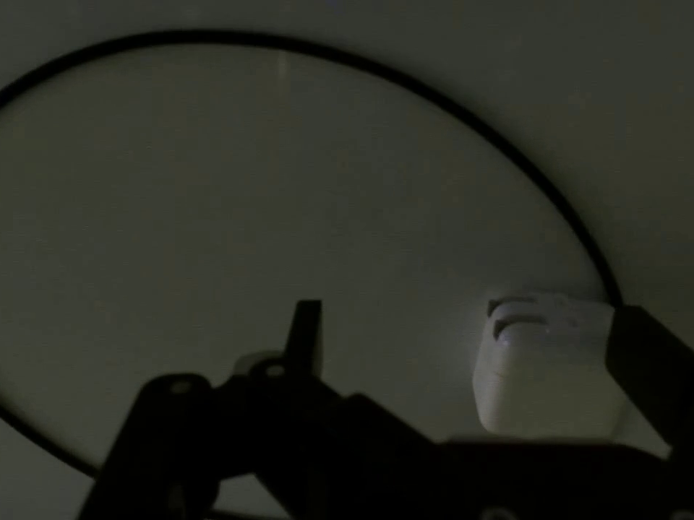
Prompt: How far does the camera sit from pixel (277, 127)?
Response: It's about 17 cm away.

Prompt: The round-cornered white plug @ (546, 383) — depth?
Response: Looks like 18 cm.

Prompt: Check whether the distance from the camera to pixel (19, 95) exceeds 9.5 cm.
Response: Yes

